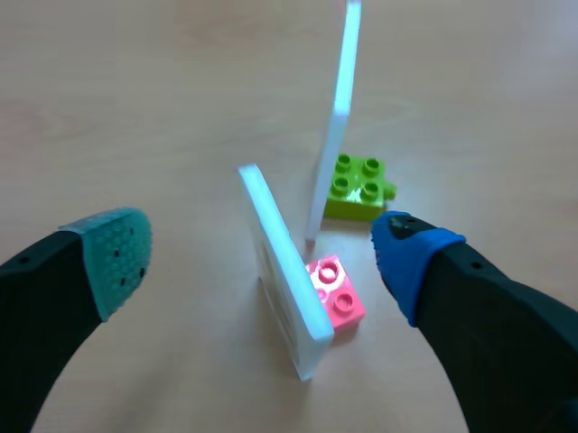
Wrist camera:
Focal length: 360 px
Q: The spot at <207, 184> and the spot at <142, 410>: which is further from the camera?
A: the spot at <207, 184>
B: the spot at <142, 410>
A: A
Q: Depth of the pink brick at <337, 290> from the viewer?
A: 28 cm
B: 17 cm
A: B
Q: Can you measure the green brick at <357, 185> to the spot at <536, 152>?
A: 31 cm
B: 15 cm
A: B
